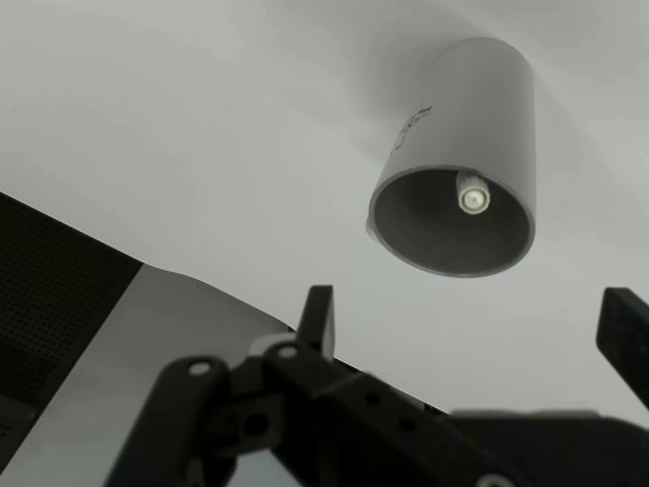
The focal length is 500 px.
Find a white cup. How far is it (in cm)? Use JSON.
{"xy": [482, 121], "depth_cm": 24.2}
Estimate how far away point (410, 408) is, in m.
0.089
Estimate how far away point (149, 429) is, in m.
0.090
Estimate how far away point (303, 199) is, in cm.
46.2
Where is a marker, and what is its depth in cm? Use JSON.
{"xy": [473, 197], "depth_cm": 21.4}
